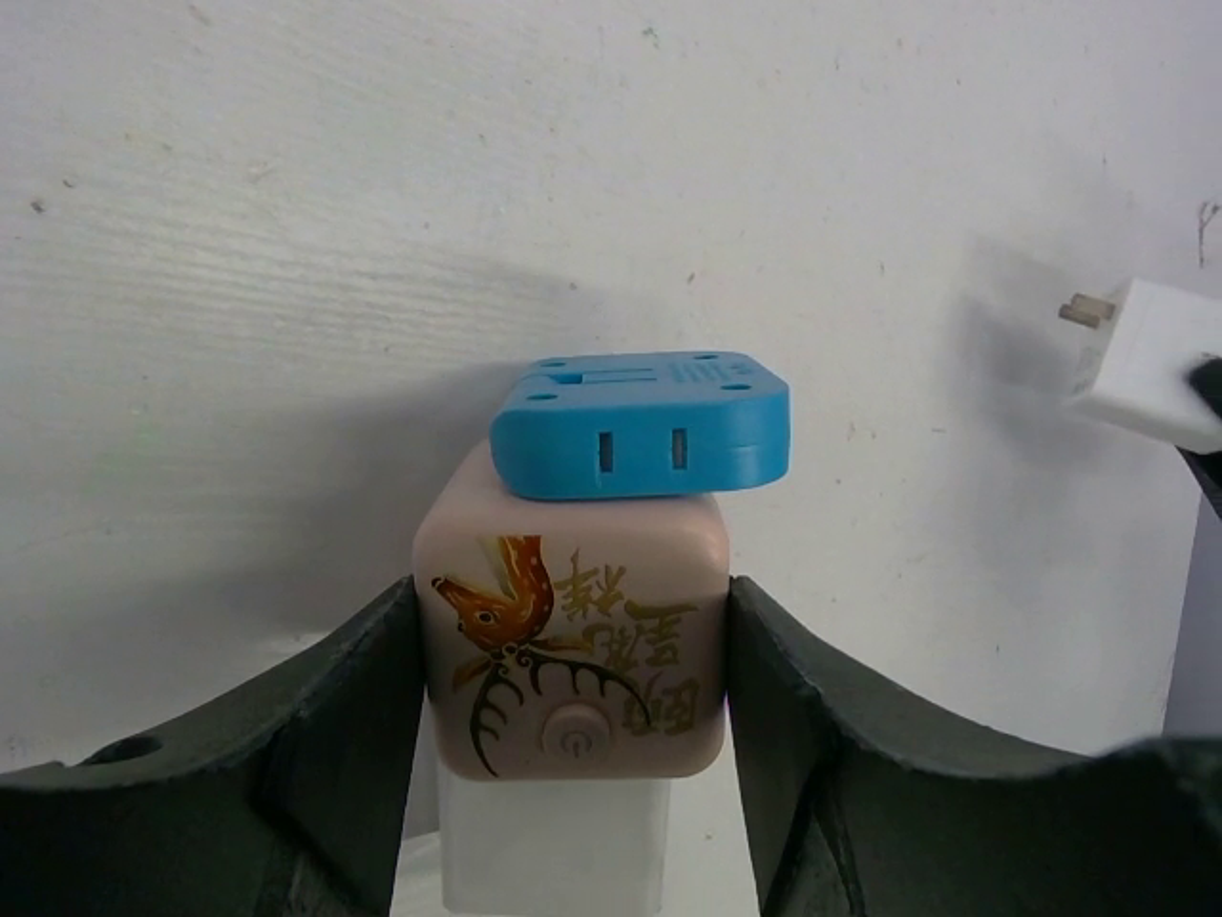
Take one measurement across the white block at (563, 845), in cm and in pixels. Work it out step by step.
Actual span ≈ 5.0 cm
Endpoints: (440, 837), (663, 853)
Apparent span = √((663 − 440)² + (853 − 837)²) = 224 px
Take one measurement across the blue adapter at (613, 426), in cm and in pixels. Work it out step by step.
Actual span ≈ 5.4 cm
Endpoints: (489, 432), (790, 419)
Apparent span = √((790 − 489)² + (432 − 419)²) = 301 px
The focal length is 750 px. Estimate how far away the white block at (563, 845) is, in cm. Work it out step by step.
Distance = focal length × actual span ÷ apparent span = 750 × 5.0 ÷ 224 = 16.7 cm
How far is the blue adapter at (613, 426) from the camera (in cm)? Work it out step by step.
Distance = focal length × actual span ÷ apparent span = 750 × 5.4 ÷ 301 = 13.5 cm
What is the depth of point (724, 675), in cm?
13.6
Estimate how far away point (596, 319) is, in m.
0.21
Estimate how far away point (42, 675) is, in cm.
14.5
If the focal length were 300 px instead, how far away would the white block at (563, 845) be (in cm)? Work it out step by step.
Distance = focal length × actual span ÷ apparent span = 300 × 5.0 ÷ 224 = 6.7 cm
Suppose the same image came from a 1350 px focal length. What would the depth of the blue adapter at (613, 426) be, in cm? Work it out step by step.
Distance = focal length × actual span ÷ apparent span = 1350 × 5.4 ÷ 301 = 24.2 cm
